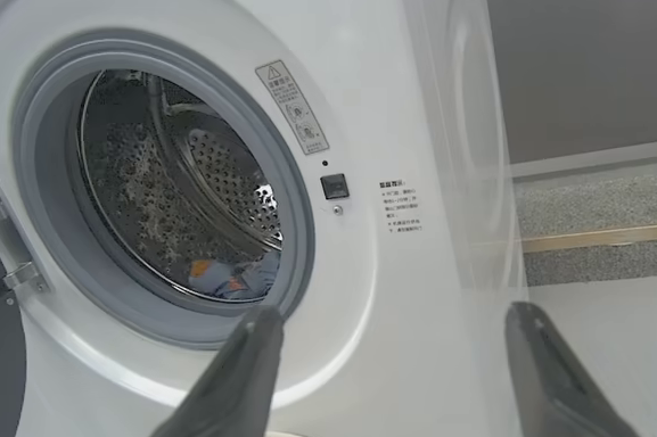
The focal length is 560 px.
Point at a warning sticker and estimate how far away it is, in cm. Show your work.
Pixel: (274, 74)
Endpoints: (268, 64), (319, 150)
Size in the image = sqrt((319 - 268)**2 + (150 - 64)**2) = 100 px
Physical size ~ 8.4 cm
Distance = focal length * physical size / size in the image = 560 * 8.4 / 100 = 47.0 cm
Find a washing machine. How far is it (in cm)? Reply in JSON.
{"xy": [157, 21], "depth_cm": 48.4}
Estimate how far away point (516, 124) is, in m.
1.337
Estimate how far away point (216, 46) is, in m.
0.479
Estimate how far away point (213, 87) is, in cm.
49.2
